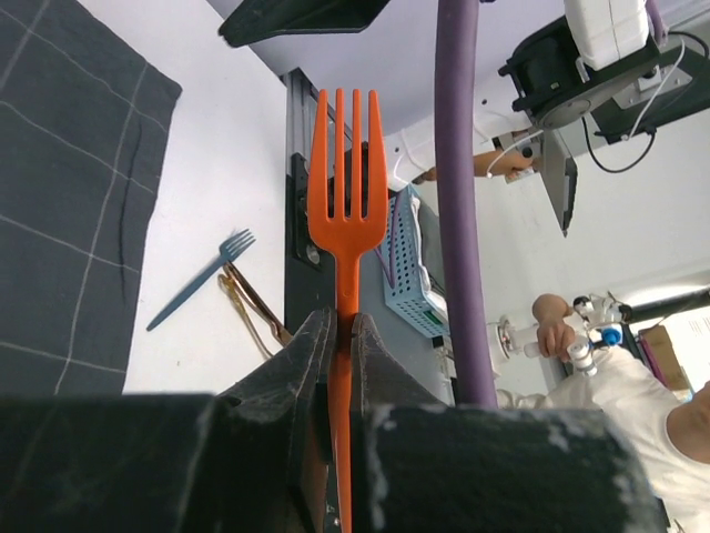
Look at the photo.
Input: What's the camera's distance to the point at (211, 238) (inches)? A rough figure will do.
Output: about 19 in
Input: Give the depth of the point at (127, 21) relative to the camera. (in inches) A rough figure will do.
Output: about 18 in
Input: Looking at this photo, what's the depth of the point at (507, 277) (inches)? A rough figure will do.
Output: about 102 in
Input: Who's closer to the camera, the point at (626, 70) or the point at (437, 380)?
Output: the point at (626, 70)
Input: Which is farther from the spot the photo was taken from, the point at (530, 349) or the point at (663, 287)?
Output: the point at (663, 287)
